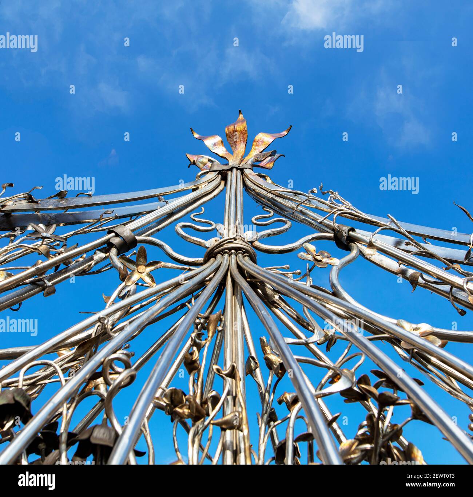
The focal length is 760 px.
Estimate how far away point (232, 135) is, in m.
2.22
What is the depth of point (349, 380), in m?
1.28
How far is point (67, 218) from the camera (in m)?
1.86
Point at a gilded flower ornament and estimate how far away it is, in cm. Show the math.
Position in the image: (237, 148)
Edges: (186, 154), (288, 132)
Size in pixels = √((288 − 186)² + (154 − 132)²) = 104 px
Actual size ≈ 30.0 cm
Depth = focal length × actual size / size in pixels = 760 × 30.0 / 104 = 219.2 cm
